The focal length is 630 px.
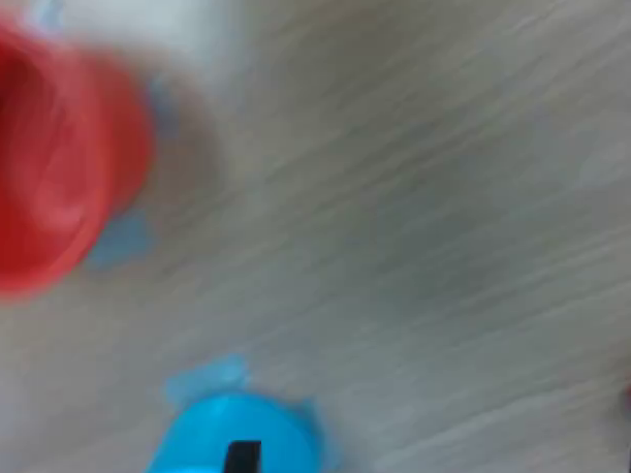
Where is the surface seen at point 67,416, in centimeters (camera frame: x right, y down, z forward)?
(-13.0, 9.4, 33.2)

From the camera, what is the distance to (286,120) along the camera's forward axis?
10.93 inches

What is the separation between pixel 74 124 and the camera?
0.279 metres

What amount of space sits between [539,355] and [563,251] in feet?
0.174

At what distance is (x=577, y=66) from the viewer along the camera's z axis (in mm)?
264

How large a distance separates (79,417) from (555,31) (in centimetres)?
29.3

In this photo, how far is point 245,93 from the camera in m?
0.275

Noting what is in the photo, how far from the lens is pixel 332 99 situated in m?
0.274

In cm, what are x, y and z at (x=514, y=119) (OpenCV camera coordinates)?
(8.5, -5.0, 27.2)

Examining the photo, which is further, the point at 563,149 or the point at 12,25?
the point at 563,149

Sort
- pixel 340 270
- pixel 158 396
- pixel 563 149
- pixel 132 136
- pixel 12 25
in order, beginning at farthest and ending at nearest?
pixel 158 396 → pixel 340 270 → pixel 563 149 → pixel 132 136 → pixel 12 25

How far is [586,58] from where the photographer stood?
0.263 metres

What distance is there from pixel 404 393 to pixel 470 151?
0.408 feet

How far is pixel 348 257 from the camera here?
29.5 cm

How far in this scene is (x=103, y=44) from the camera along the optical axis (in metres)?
0.273

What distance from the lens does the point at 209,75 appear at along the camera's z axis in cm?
27.4

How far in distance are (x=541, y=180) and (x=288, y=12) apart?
13.0 cm

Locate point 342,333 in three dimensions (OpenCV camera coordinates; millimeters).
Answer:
(13, 47, 308)

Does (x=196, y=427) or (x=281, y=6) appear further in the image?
(x=196, y=427)

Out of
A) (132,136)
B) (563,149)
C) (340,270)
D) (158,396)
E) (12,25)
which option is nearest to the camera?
(12,25)

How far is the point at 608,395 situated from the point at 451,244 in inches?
4.29

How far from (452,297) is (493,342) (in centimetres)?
3.0

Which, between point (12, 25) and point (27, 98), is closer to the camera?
point (12, 25)
